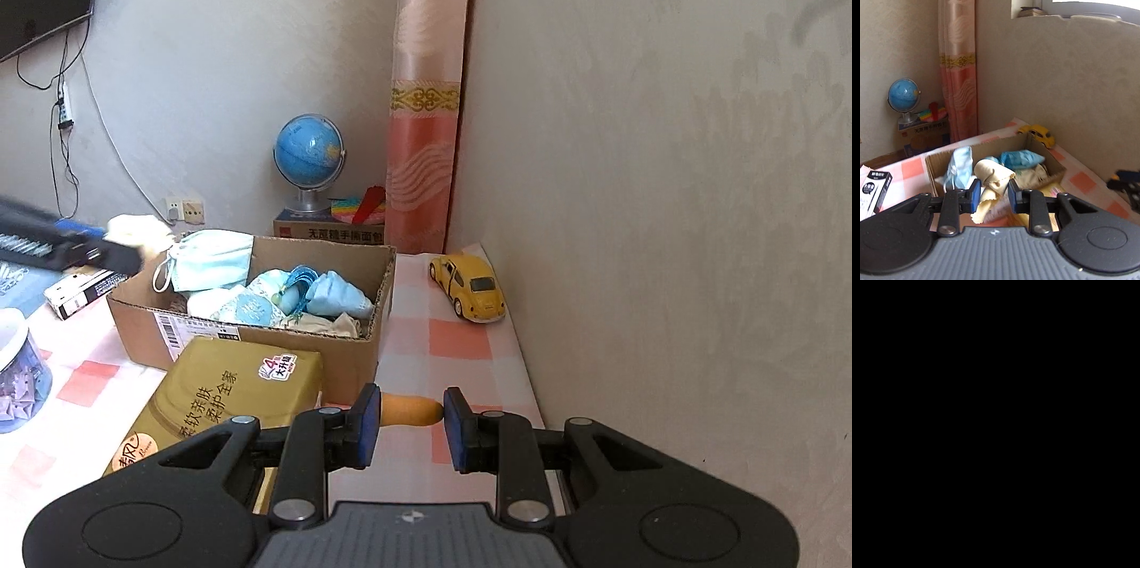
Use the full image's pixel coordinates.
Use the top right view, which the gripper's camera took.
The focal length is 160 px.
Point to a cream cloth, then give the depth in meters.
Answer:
(994,172), 0.141 meters

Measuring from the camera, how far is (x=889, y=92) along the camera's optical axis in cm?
76.7

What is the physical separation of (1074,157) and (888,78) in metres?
1.13

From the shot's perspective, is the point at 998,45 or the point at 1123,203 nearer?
the point at 1123,203

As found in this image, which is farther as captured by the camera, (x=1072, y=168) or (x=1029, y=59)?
(x=1029, y=59)

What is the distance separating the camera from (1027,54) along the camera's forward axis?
0.45 metres

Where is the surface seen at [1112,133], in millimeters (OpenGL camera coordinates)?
(251, 17, -295)

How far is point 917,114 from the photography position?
0.99m

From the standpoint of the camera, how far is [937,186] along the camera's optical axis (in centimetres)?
26.0

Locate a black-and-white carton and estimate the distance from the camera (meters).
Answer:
(870, 194), 0.243 meters

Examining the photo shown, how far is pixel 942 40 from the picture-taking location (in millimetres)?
663

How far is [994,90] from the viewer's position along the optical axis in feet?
2.25

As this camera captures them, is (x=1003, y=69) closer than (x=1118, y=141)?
No

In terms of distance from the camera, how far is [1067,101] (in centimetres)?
38.6

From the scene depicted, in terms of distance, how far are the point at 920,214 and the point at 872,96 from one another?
3.809 feet

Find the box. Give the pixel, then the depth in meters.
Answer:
(1039, 146), 0.333 meters

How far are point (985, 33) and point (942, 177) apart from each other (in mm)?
641

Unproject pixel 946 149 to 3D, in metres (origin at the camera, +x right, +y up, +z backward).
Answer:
(-0.141, -0.024, -0.413)

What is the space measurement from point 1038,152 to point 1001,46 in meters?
0.45

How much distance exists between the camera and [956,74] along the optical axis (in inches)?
27.63
